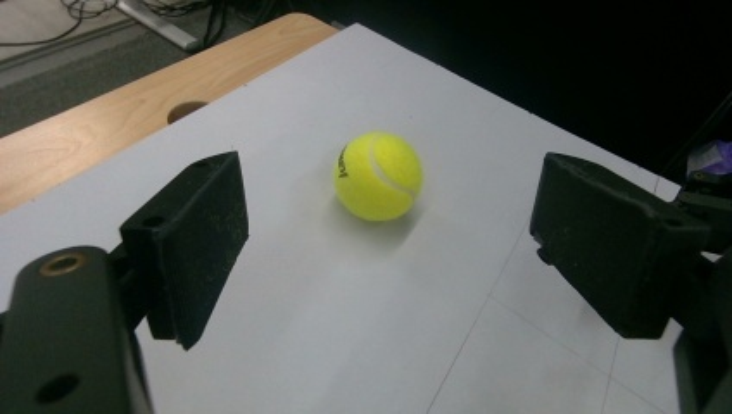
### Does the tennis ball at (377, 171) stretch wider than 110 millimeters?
no

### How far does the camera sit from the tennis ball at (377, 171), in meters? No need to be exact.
That's 0.26 meters.

